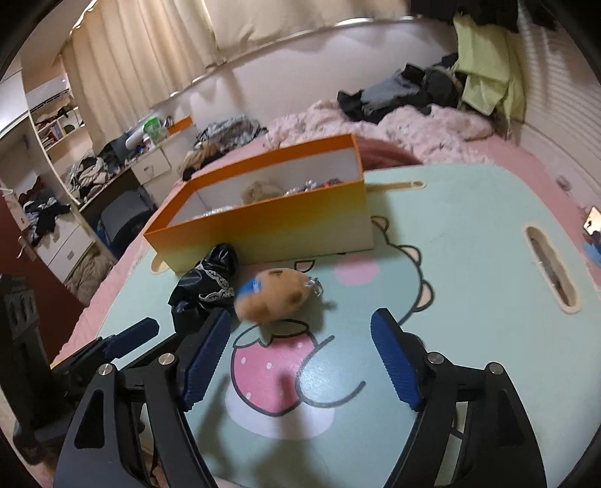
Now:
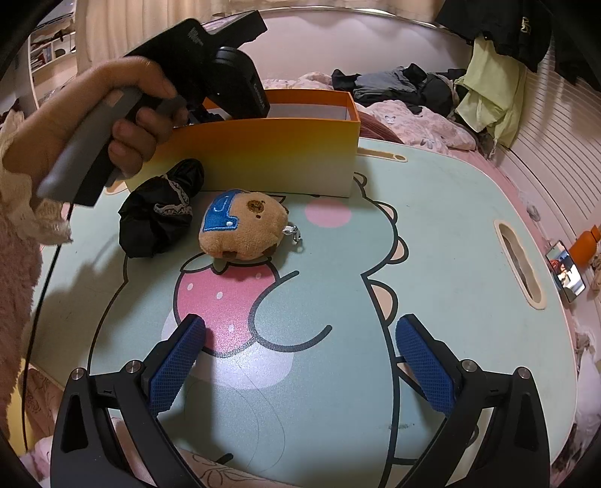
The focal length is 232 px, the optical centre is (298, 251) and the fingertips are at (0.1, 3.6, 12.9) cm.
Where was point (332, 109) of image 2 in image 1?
[341, 155]
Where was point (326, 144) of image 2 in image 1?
[339, 209]
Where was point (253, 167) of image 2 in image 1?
[279, 241]
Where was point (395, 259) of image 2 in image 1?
[422, 306]
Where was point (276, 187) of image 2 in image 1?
[304, 252]
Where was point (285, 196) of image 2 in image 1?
[314, 260]
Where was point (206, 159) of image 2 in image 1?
[235, 240]
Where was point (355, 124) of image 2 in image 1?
[360, 182]
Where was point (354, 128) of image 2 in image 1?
[360, 187]
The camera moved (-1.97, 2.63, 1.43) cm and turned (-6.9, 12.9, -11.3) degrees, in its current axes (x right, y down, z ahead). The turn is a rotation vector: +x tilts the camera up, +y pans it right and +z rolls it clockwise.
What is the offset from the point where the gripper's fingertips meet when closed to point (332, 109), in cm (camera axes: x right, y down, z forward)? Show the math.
Same point in image 1: (341, 155)
Lens distortion: noticeable, but triangulation still works here
Corrected for the turn = (341, 155) rotated by (6.9, -12.9, 11.3) degrees = (311, 129)
Parallax in x = 311 - 332 = -21 px
Pixels from centre = 311 - 298 = 13 px
Depth = (focal length * move right - pixels from centre * move ahead) / parallax = (232 * (-1.97) - 13 * 1.43) / (-21) = (-457.04 - 18.59) / (-21) = -475.63 / (-21) = 22.6 cm
Right of the camera ~ 3.9 cm
Down from the camera ~ -16.2 cm
Offset = (right, down, depth) - fingertips = (3.9, -16.2, 22.6) - (0.1, 3.6, 12.9) = (3.8, -19.8, 9.7) cm
Between the fingers? no
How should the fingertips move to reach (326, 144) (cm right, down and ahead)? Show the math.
Same point in image 1: (339, 209)
Lens distortion: too large to triangulate
Depth by eye ~ 15.3 cm
Right of the camera ~ 2.0 cm
Down from the camera ~ -7.7 cm
Offset = (right, down, depth) - fingertips = (2.0, -7.7, 15.3) - (0.1, 3.6, 12.9) = (1.9, -11.3, 2.4) cm
Between the fingers? no
